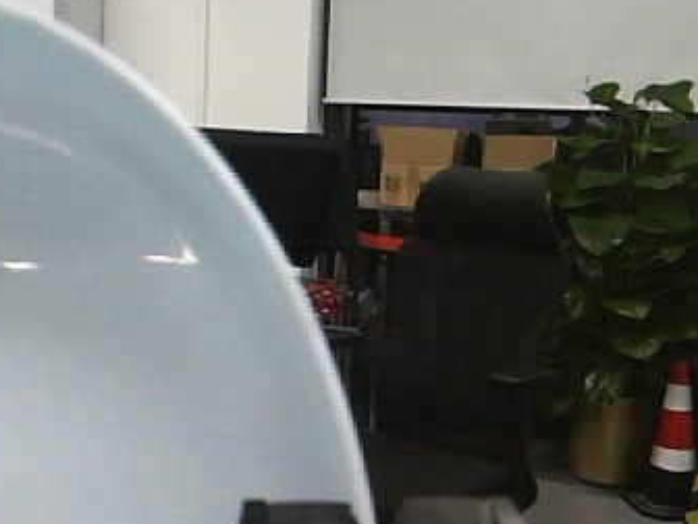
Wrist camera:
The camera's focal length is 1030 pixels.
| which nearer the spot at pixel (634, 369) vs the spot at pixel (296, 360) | spot at pixel (296, 360) |
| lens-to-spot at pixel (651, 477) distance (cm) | 305 |
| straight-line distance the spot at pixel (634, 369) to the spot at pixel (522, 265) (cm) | 101 |
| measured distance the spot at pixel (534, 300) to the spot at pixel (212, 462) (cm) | 213 |
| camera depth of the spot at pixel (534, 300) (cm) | 223 |
